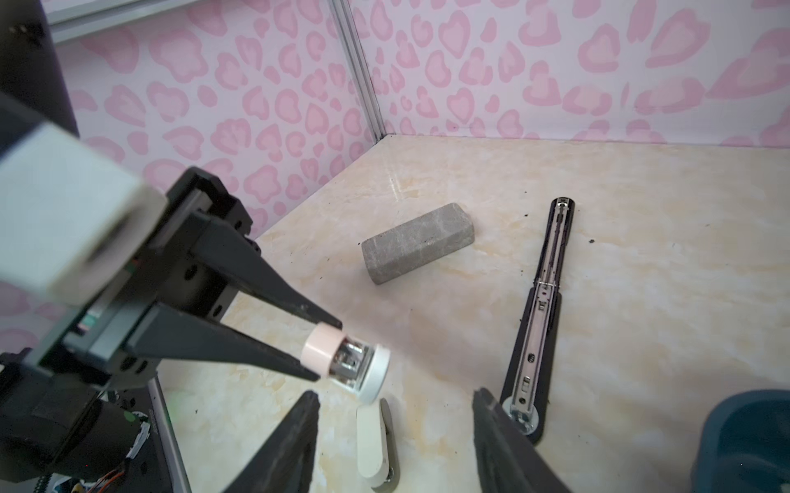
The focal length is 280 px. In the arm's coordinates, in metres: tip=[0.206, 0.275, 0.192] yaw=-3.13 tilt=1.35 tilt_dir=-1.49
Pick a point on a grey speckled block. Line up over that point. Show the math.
Grey speckled block: at (418, 242)
Spot straight below the gripper: below the image
Offset right in the image ≈ -0.007 m
Offset up in the image ≈ 0.260 m
Image right, in the arm's axes = (cos(yaw), sin(yaw)) = (cos(-3.13), sin(-3.13)) = (-1.000, -0.012)
Image up, in the arm's axes = (-sin(yaw), cos(yaw)) = (0.012, -1.000)
Move = offset right × image right + offset up × image up = -0.007 × (-1.000, -0.012) + 0.260 × (0.012, -1.000) = (0.010, -0.260) m
New position = tip + move = (0.206, 0.275) + (0.010, -0.260) = (0.216, 0.015) m
Length of the move = √(0.010² + (-0.260)²) = 0.260 m
Already lined up (within 0.02 m)? 0.260 ≥ 0.02, so no
